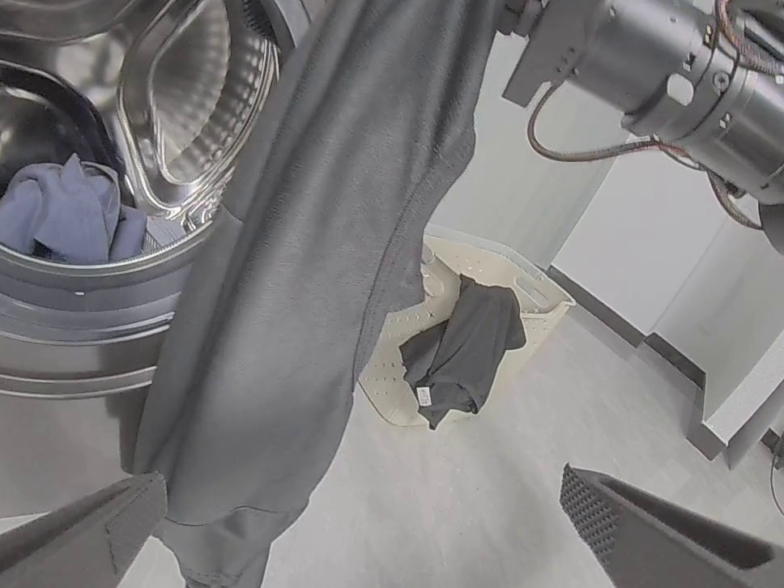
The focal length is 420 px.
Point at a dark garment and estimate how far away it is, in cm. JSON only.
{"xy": [449, 360], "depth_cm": 66.3}
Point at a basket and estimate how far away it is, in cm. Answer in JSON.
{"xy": [455, 252], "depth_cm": 94.4}
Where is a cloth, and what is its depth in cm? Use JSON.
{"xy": [61, 209], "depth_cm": 34.4}
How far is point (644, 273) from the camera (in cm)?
201.4
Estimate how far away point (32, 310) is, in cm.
27.0
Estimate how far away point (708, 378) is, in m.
1.794
